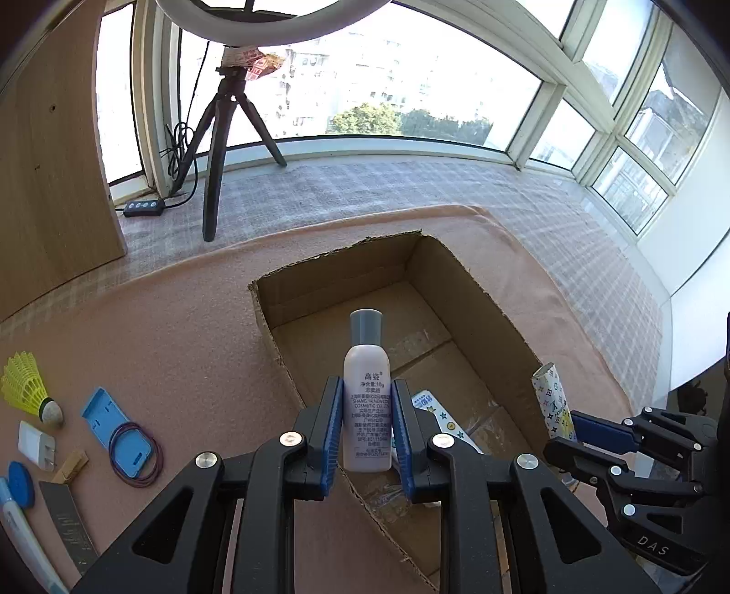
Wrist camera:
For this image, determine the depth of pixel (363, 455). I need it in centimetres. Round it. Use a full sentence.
From where the picture was taken, pixel (363, 455) is about 10cm away.
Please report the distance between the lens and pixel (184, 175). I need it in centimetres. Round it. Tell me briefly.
The photo places pixel (184, 175) at a depth of 29cm.
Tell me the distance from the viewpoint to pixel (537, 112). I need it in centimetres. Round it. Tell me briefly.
The scene depth at pixel (537, 112) is 53cm.
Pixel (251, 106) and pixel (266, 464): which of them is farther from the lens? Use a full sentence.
Of pixel (251, 106) and pixel (266, 464), the more distant from the viewpoint is pixel (251, 106).
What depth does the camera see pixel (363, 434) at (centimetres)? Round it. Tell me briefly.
The estimated depth of pixel (363, 434) from the camera is 11cm.
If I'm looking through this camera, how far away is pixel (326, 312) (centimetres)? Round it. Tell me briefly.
The range from the camera to pixel (326, 312) is 25cm.
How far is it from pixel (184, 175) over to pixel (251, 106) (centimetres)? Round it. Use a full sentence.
The segment joining pixel (184, 175) and pixel (251, 106) has a length of 13cm.
